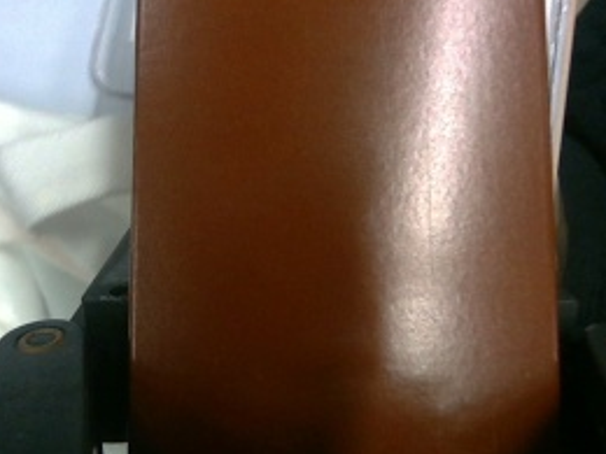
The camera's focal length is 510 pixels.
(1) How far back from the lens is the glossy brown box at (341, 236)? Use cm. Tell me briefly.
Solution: From the lens, the glossy brown box at (341, 236) is about 6.9 centimetres away.
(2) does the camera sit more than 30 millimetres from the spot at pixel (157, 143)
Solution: Yes.
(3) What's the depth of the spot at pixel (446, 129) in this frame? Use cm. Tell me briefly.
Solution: The camera sees the spot at pixel (446, 129) at a depth of 7.0 centimetres.
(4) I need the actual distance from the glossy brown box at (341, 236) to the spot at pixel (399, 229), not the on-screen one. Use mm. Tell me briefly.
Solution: The glossy brown box at (341, 236) and the spot at pixel (399, 229) are 8 millimetres apart.
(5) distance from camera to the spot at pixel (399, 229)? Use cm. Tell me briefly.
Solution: Seen from the camera, the spot at pixel (399, 229) lies at a depth of 6.9 centimetres.
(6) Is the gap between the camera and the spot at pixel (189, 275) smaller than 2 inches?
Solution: No.
